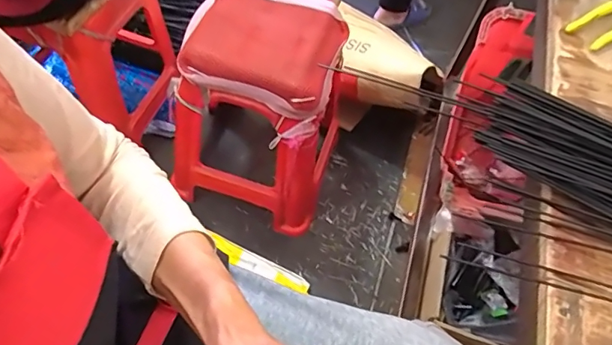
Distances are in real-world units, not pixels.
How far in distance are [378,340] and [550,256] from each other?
170mm

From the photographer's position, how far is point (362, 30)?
4.191 feet

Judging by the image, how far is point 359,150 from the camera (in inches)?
54.44

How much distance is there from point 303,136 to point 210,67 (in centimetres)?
23.1

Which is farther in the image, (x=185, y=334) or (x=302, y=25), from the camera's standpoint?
(x=302, y=25)

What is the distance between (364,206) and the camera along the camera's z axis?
4.257 feet

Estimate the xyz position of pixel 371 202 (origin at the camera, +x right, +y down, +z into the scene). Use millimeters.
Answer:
(177, 82, 1305)

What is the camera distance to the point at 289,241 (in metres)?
1.227

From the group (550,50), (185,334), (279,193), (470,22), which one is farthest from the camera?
(470,22)

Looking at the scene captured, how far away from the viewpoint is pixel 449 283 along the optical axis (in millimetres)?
1001

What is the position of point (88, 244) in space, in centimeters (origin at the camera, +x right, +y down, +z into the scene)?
(-13.0, 4.3, 27.4)

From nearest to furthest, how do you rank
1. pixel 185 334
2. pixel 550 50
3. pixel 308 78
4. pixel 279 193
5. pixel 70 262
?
pixel 70 262
pixel 185 334
pixel 550 50
pixel 308 78
pixel 279 193

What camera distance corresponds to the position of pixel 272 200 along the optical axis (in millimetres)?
1137

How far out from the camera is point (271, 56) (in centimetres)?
91.2

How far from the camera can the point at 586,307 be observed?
417 mm

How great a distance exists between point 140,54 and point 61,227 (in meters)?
1.450

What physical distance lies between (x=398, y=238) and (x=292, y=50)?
582mm

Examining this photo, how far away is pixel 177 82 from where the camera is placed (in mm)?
995

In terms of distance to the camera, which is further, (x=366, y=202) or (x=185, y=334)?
(x=366, y=202)

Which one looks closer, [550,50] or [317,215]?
[550,50]

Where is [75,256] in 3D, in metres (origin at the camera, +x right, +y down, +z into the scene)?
(-0.132, 0.048, 0.263)

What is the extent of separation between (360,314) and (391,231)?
81.9 centimetres

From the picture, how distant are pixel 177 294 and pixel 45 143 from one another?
13.5 cm
